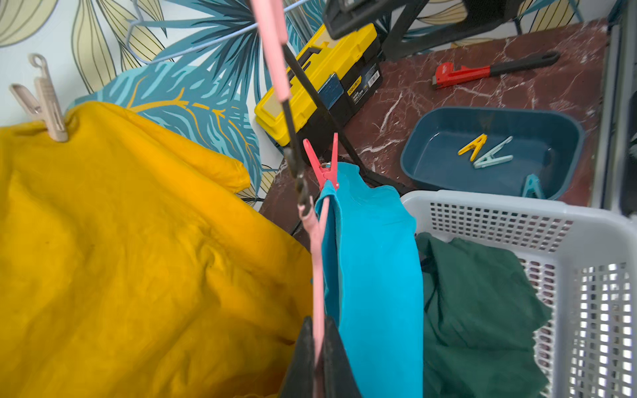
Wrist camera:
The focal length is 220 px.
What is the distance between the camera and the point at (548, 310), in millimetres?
About 290 mm
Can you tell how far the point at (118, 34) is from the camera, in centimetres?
About 44.2 cm
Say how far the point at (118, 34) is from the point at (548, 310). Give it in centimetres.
About 83.7 cm
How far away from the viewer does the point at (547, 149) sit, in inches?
About 15.3 in
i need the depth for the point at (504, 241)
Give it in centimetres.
About 35.6 cm
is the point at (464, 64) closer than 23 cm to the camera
No
